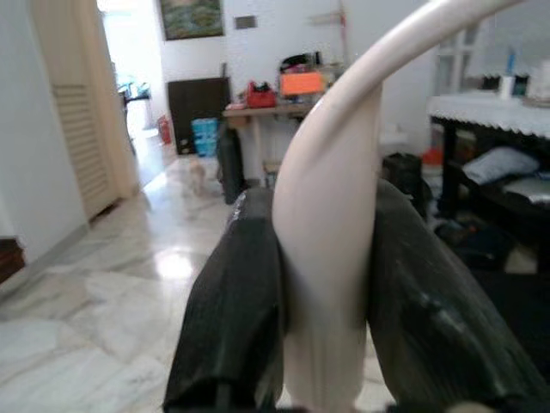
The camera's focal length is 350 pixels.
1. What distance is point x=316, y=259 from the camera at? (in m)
I'd say 0.067 m.
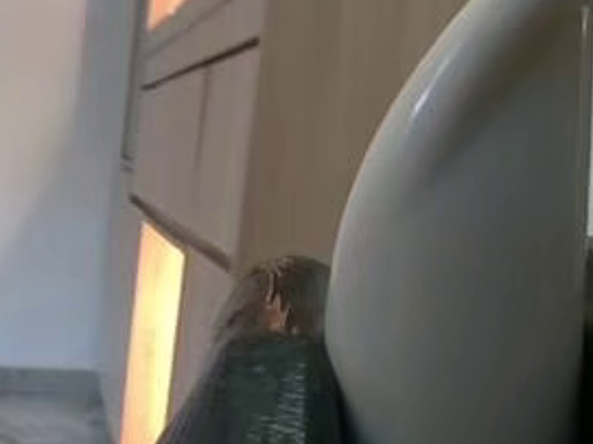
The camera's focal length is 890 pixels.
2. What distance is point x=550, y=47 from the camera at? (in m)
I'd say 0.062 m.
